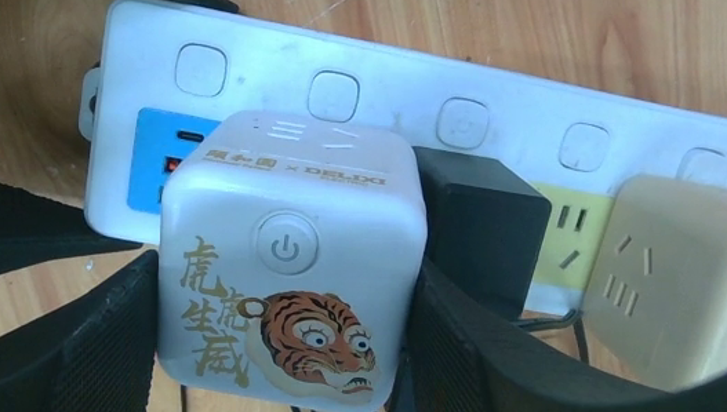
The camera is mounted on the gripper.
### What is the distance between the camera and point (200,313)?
The camera is 0.129 m from point (200,313).

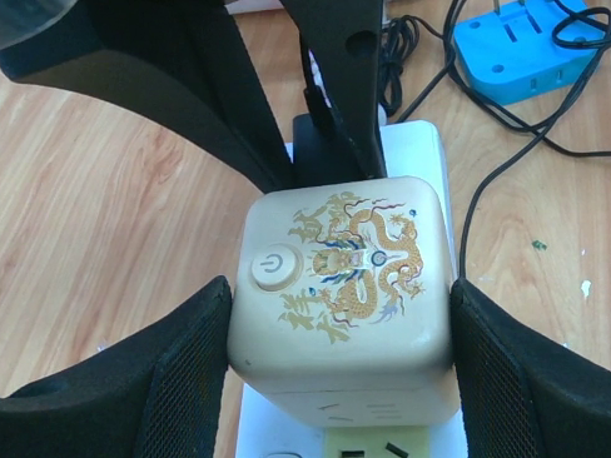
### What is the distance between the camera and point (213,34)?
The camera is 0.149 m from point (213,34).

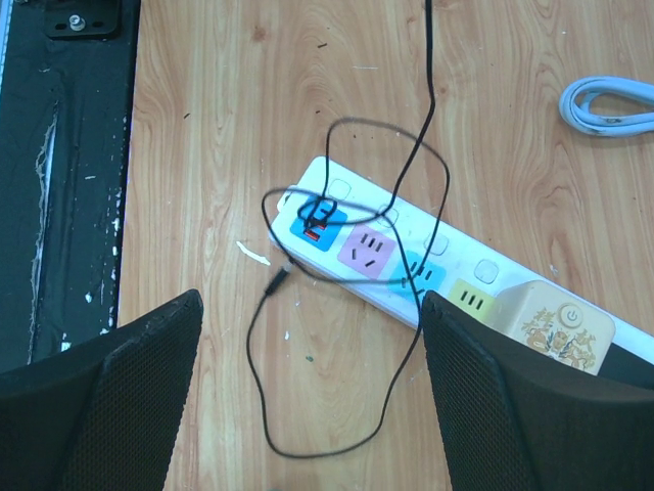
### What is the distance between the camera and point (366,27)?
The camera is 0.406 m from point (366,27).

